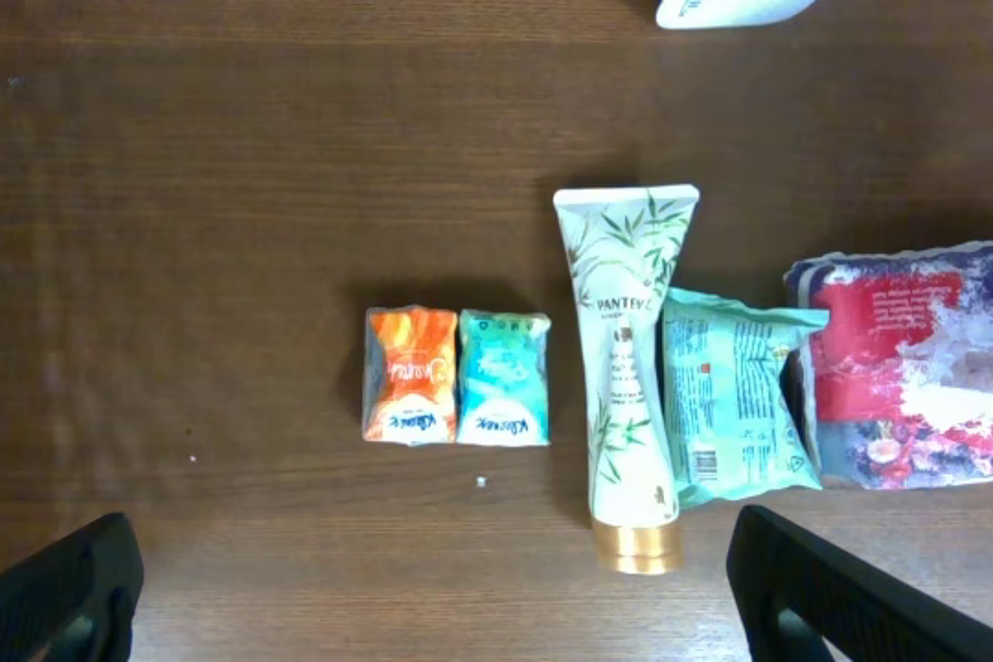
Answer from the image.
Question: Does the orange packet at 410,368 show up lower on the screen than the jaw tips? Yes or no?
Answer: No.

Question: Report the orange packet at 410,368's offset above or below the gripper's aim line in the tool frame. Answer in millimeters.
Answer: Shift 90 mm down.

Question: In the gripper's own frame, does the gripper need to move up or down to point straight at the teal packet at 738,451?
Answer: It's down in the gripper's frame.

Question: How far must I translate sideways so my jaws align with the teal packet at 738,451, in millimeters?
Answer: Maybe 166 mm right.

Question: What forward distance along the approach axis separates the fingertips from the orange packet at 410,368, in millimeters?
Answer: 214 mm in the pointing direction.

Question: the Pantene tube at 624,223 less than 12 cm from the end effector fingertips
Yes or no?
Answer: No

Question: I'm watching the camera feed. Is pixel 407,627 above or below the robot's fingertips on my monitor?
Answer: In the photo, pixel 407,627 is below the robot's fingertips.

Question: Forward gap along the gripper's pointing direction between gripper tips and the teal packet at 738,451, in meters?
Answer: It's 0.198 m.

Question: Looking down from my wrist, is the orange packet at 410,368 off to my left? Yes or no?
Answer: Yes

